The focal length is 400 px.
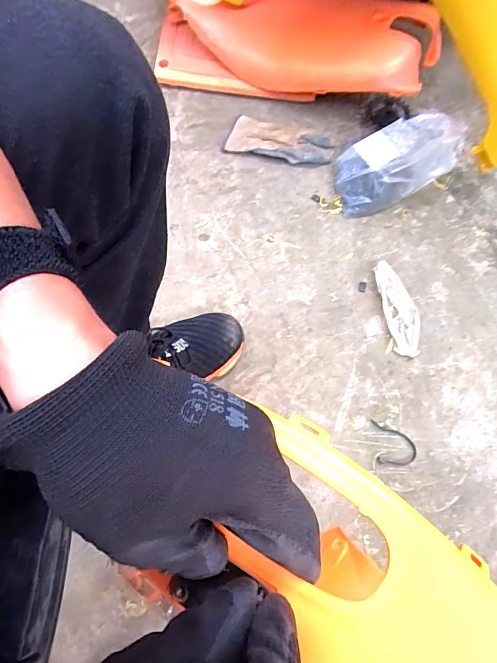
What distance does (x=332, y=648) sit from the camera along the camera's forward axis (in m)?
0.18

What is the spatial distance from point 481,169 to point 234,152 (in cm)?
47.0

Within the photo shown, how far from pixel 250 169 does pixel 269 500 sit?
0.72 metres

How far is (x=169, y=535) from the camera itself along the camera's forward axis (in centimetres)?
14.4

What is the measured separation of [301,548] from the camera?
16.7cm

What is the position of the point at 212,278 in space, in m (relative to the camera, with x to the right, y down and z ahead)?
(-0.061, -0.089, 0.682)

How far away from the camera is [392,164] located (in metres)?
0.70

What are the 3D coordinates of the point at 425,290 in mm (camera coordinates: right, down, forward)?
(302, -70, 686)

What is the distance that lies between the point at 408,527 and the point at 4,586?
0.51m

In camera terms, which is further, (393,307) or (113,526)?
(393,307)

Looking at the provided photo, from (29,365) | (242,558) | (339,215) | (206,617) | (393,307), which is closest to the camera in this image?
(29,365)

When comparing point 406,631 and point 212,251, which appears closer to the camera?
point 406,631

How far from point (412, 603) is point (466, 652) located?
2.7cm

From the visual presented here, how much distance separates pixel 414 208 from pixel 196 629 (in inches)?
29.54

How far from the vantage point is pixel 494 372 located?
63.3 centimetres

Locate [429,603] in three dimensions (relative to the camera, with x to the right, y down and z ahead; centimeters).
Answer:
(8.0, 12.0, 17.8)

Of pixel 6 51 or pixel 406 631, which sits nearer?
pixel 406 631

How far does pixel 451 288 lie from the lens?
2.263ft

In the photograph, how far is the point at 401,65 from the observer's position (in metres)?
0.70

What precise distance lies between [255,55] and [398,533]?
34.61 inches

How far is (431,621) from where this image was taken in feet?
0.58

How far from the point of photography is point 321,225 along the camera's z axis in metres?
0.73

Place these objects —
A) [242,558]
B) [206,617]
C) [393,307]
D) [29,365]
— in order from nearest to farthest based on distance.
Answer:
[29,365], [206,617], [242,558], [393,307]
